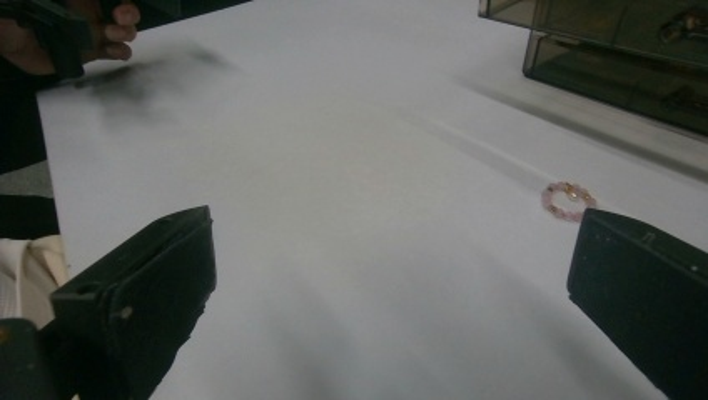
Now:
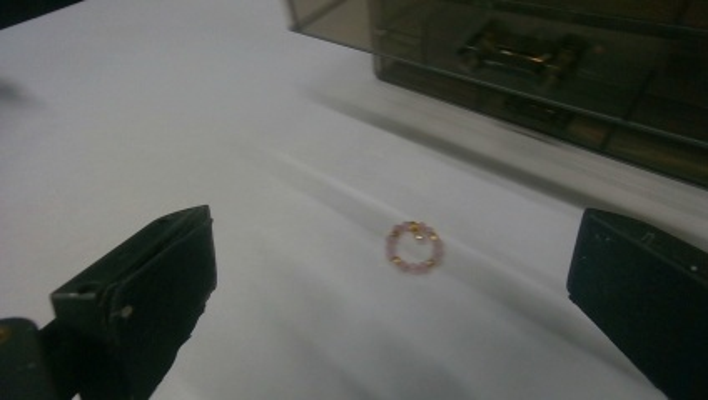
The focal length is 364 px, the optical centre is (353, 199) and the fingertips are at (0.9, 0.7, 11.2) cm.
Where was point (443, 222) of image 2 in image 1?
[595, 188]
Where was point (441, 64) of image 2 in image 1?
[631, 42]
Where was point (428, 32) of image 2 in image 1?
[629, 9]
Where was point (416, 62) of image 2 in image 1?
[603, 41]
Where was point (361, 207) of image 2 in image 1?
[516, 168]
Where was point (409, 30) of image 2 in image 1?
[606, 13]
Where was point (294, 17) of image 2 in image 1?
[487, 4]
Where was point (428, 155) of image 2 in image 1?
[577, 138]
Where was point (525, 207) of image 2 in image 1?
[676, 187]
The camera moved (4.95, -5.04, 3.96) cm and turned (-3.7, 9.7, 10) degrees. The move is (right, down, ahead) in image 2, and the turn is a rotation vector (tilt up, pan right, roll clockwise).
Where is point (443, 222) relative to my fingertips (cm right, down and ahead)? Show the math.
In image 1: (595, 188)
Lens distortion: small
Corrected for the turn = (595, 188) rotated by (3.7, -9.7, -10) degrees = (509, 133)
Shift in y = 133 - 222 = -89 px
Pixels from centre = 133 - 199 = -66 px
Depth = (focal length × move down - pixels from centre × move ahead) / shift = (364 × (-5.04) - (-66) × 3.96) / (-89) = (-1834.56 - (-261.36)) / (-89) = -1573.2 / (-89) = 17.7 cm
Right of the camera = (x - centre x) × depth / focal length = (443 - 353) × 17.7 / 364 = 4.4 cm
Down from the camera = (y - centre y) × depth / focal length = (222 - 199) × 17.7 / 364 = 1.1 cm
From the fingertips = (right, down, depth) - fingertips = (4.4, 1.1, 17.7) - (0.9, 0.7, 11.2) = (3.5, 0.4, 6.5) cm
If I closed now, would that point be between the fingertips? no
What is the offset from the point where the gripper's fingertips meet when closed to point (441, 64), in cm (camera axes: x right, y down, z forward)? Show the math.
In image 1: (631, 42)
Lens distortion: small
Corrected for the turn = (631, 42) rotated by (3.7, -9.7, -10) degrees = (521, -8)
Shift in x = 521 - 441 = 80 px
Pixels from centre = 521 - 353 = 168 px
Depth = (focal length × move right - pixels from centre × move ahead) / shift = (364 × 4.95 - 168 × 3.96) / 80 = (1801.8 - 665.28) / 80 = 1136.52 / 80 = 14.2 cm
Right of the camera = (x - centre x) × depth / focal length = (441 - 353) × 14.2 / 364 = 3.4 cm
Down from the camera = (y - centre y) × depth / focal length = (64 - 199) × 14.2 / 364 = -5.3 cm
From the fingertips = (right, down, depth) - fingertips = (3.4, -5.3, 14.2) - (0.9, 0.7, 11.2) = (2.5, -6.0, 3.0) cm
If I closed now, would that point be between the fingertips? no
